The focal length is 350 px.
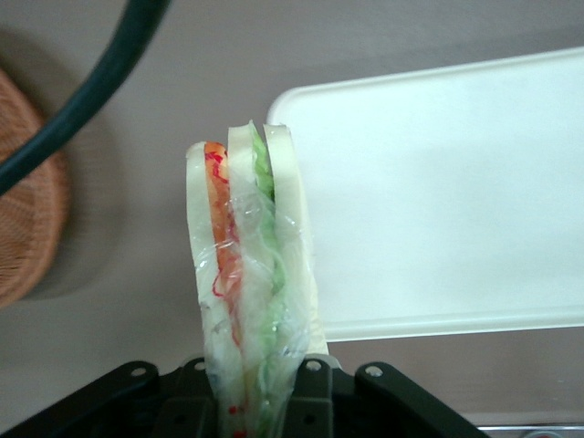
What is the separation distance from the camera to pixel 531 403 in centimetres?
40.4

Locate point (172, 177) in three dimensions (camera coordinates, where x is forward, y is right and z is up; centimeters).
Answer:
(36.4, -12.5, 4.8)

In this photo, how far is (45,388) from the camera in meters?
0.459

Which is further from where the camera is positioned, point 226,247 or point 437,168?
point 437,168

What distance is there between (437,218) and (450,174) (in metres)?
0.044

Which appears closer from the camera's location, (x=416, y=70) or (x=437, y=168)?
(x=416, y=70)

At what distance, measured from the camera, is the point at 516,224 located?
0.346 m

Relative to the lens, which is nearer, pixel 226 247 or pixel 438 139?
pixel 226 247

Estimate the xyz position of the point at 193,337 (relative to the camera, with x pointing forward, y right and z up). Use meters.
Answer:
(0.417, -0.119, -0.134)

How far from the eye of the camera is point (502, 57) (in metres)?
0.306

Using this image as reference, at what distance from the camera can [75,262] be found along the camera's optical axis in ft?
1.314

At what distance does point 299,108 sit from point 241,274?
236 millimetres

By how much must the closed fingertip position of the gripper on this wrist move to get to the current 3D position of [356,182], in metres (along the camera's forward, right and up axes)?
(0.183, 0.073, 0.092)

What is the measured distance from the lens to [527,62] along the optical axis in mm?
305

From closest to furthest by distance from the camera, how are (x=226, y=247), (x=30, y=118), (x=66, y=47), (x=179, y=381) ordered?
(x=179, y=381) → (x=226, y=247) → (x=30, y=118) → (x=66, y=47)

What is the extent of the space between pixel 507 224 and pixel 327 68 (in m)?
0.230

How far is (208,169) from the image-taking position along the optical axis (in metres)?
0.154

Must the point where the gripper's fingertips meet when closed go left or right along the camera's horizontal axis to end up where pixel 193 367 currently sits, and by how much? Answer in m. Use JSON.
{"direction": "left", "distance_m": 0.021}

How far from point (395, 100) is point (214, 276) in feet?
0.856

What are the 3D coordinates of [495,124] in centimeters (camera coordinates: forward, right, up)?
(32.1, 18.4, 9.1)

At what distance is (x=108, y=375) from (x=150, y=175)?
0.945ft

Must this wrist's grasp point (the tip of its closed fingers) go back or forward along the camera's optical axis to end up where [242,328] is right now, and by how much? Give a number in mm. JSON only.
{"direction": "back", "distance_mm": 37}

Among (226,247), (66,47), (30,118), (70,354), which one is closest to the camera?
(226,247)

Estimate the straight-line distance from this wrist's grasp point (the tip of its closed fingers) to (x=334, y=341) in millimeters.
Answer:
254

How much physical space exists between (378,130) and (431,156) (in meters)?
0.056

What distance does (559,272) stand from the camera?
0.356m

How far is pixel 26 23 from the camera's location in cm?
33.3
